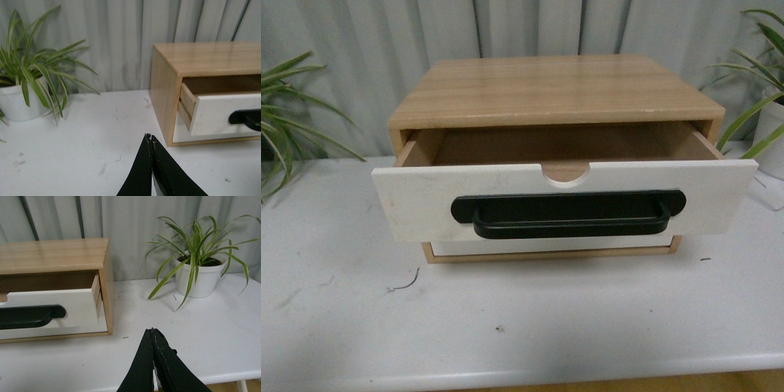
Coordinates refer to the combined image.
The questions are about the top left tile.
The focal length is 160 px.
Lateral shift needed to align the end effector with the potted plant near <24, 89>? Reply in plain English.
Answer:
I need to move sideways to line up with the potted plant near <24, 89>, and the move is 0.256 m to the left.
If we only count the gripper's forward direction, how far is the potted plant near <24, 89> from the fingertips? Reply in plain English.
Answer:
Measured along the approach axis, the fingertips are short of the potted plant near <24, 89> by 0.262 m.
